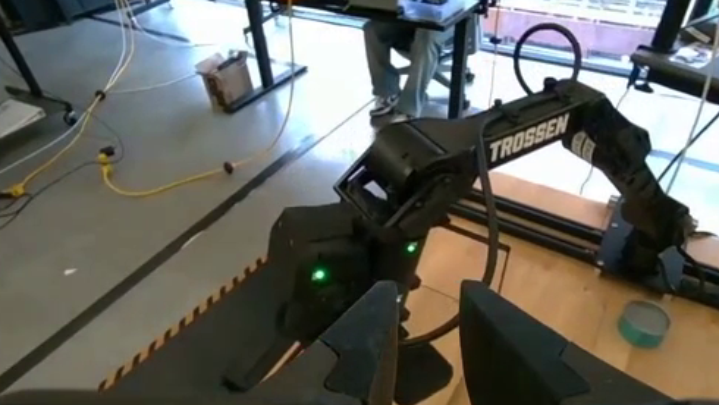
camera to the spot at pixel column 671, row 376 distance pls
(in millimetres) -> 614 mm
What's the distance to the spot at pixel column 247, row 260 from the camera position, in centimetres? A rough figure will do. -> 207 cm
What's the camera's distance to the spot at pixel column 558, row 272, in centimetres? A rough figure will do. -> 77 cm
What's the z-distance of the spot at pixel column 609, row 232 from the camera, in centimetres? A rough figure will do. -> 79 cm
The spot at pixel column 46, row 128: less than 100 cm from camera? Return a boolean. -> False
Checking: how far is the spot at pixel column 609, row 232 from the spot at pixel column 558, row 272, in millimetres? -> 119 mm
